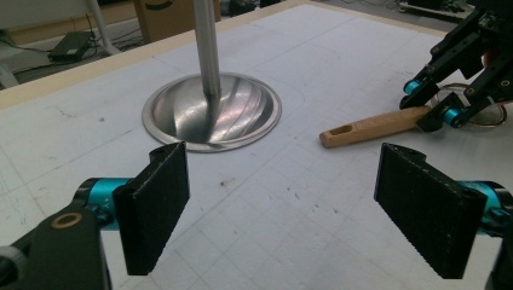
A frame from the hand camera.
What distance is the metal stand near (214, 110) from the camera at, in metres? It's 0.277 m away.
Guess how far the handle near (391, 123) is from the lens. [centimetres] Close to 25.4 cm.
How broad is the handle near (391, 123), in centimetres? Close to 1.9 cm.
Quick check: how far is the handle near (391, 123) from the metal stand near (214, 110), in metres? Just about 0.177 m.
